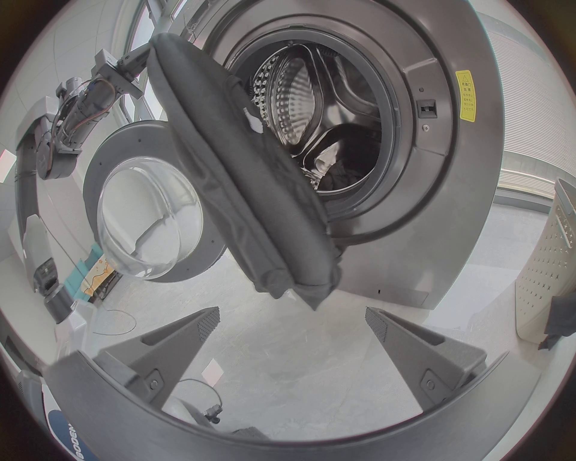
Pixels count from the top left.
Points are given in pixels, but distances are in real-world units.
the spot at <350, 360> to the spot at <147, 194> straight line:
24 inches
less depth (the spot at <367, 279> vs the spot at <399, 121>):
the spot at <399, 121>
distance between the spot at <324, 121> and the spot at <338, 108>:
2 inches
